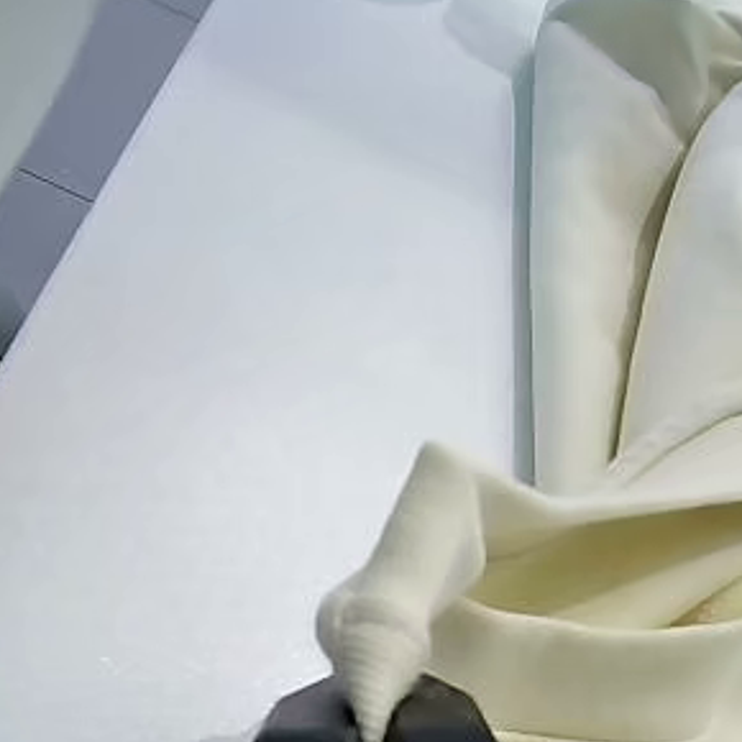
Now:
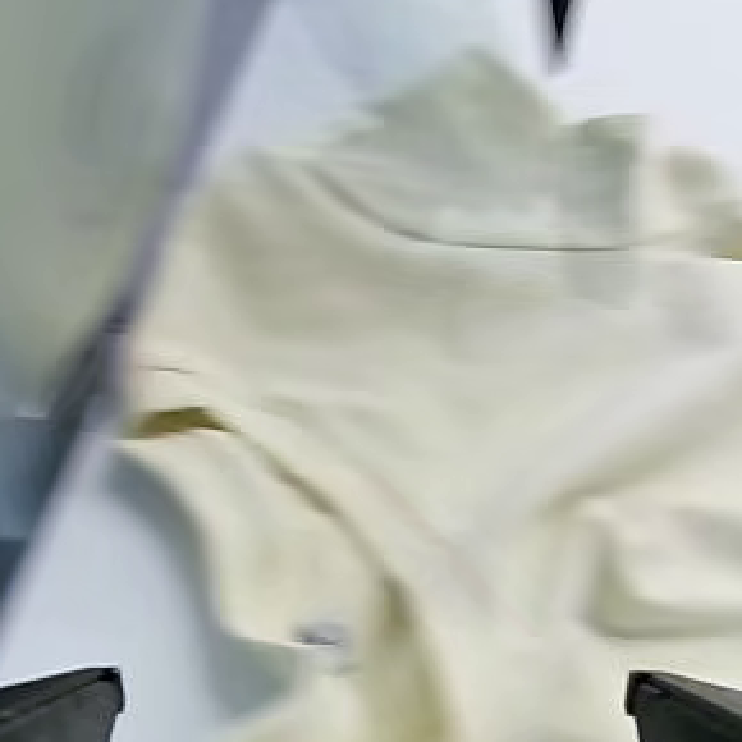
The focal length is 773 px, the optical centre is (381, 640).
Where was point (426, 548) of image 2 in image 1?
out of view
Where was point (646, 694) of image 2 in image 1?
on the gripper
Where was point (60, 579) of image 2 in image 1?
out of view
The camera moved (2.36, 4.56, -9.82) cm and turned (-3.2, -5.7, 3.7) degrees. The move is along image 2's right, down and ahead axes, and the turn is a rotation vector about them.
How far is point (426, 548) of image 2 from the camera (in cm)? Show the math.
In image 1: out of view, so can't triangulate
Estimated depth ≈ 21.7 cm
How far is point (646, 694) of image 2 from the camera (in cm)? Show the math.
In image 1: it moves with the camera, so can't triangulate
Estimated depth ≈ 9.7 cm
